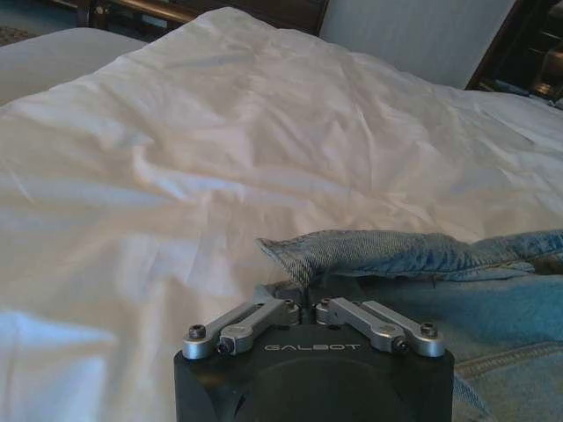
Input: depth from camera for the point at (478,352)
Output: About 0.285 metres
Input: camera to the point at (169,139) distance pls
Output: About 0.416 metres
Input: What's the range from the camera to the point at (98,186)?
Output: About 0.301 metres
Input: In terms of distance to the camera, which is greater: the point at (490,128) or the point at (471,61)?
Output: The point at (471,61)
Input: If you measured straight from the point at (471,61) to the point at (169,139) with a ruler, what would you get?
Output: About 3.630 metres
Input: Under 0.5 metres from the camera, the point at (145,301)?
Output: Yes
Input: distance the point at (98,186) and the point at (490,128)
Output: About 1.047 metres
Input: What's the camera's distance to the point at (212,89)?
Output: About 0.553 metres
